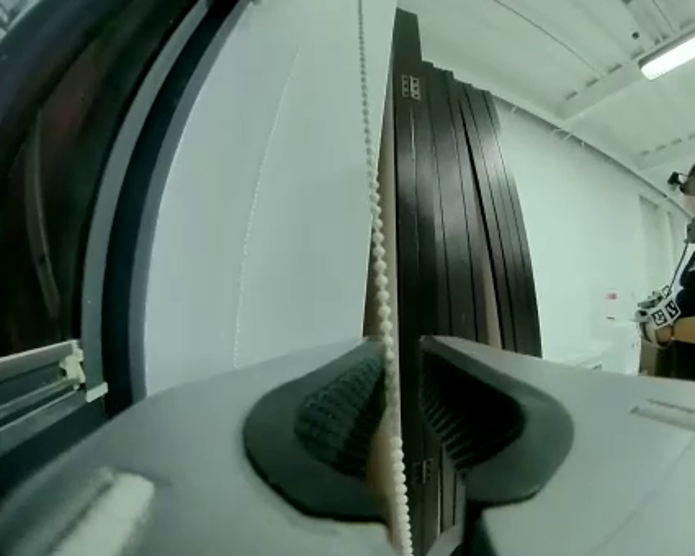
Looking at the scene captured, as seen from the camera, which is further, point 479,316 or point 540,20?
point 540,20

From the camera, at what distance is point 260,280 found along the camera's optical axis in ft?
0.881

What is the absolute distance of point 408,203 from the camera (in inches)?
13.38

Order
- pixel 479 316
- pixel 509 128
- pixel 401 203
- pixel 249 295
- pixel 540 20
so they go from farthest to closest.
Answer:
pixel 509 128 → pixel 540 20 → pixel 479 316 → pixel 401 203 → pixel 249 295

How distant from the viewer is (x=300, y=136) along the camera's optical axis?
0.268 meters

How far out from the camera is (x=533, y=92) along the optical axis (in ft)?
4.163

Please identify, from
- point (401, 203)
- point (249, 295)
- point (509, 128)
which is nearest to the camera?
point (249, 295)

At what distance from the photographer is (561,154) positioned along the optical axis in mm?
1498

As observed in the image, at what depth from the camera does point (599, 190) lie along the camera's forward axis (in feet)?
5.143

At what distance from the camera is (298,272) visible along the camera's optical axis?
27.4cm

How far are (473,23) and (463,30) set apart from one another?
8.5cm

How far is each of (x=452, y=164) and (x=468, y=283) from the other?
0.868 ft

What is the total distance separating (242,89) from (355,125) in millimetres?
158

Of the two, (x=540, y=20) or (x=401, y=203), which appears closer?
(x=401, y=203)

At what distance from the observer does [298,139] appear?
0.877ft

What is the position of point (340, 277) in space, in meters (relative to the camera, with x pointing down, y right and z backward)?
(-0.001, -0.007, -0.281)

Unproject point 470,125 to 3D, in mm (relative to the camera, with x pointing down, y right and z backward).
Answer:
(-367, 293, -472)

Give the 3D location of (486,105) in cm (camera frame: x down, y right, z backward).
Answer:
(-45.1, 36.3, -48.0)

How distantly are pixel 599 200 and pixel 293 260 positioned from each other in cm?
287.0

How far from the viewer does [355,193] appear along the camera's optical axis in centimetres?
28.0

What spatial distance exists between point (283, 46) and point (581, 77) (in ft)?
7.543

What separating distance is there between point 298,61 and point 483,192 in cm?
45.5
